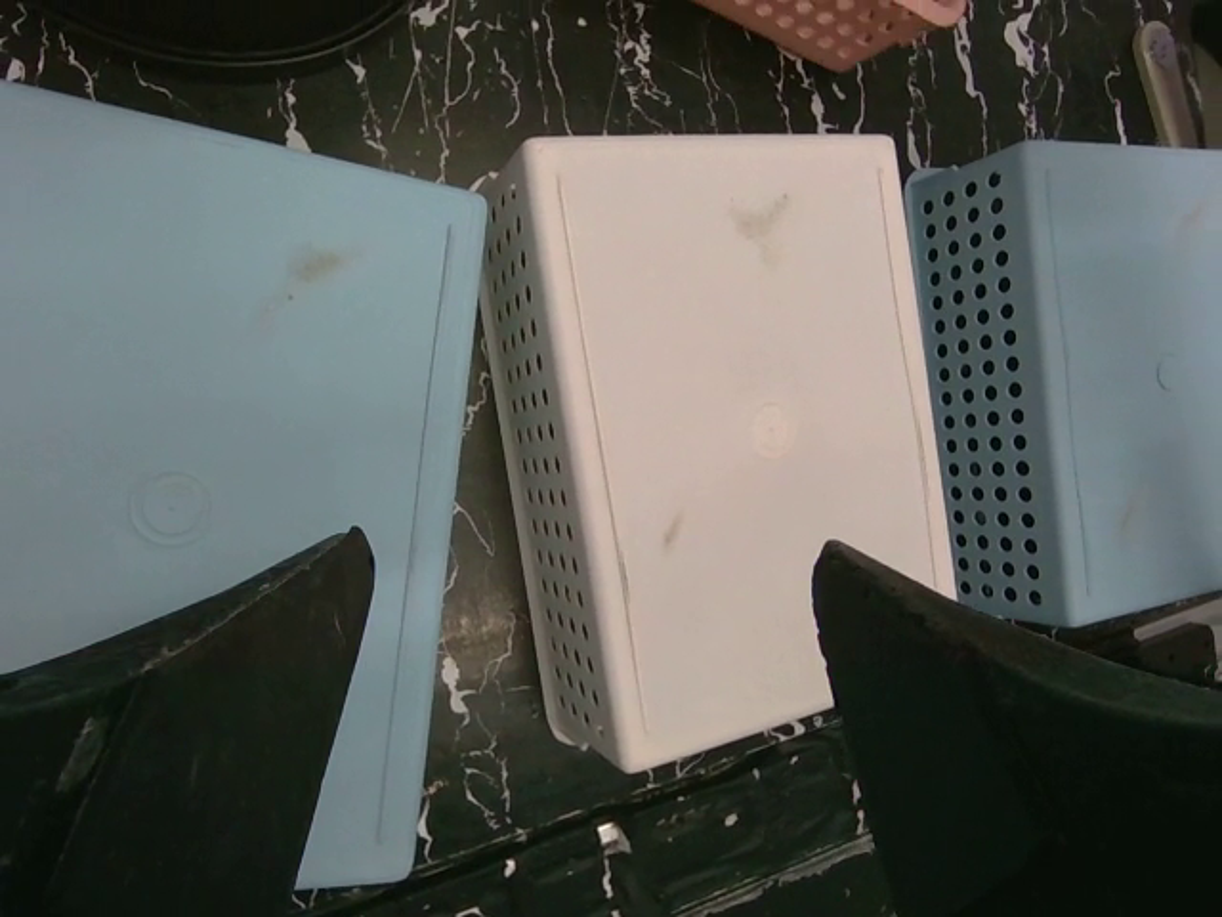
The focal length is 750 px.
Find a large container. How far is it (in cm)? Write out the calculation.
Pixel: (701, 329)
Endpoints: (674, 138), (758, 728)
Size in the image = sqrt((758 - 674)^2 + (728 - 138)^2) = 596 px
Actual size: about 25.9 cm
Depth = focal length * actual size / size in the image = 750 * 25.9 / 596 = 32.6 cm
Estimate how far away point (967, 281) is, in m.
0.438
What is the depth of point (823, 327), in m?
0.346
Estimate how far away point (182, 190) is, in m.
0.254
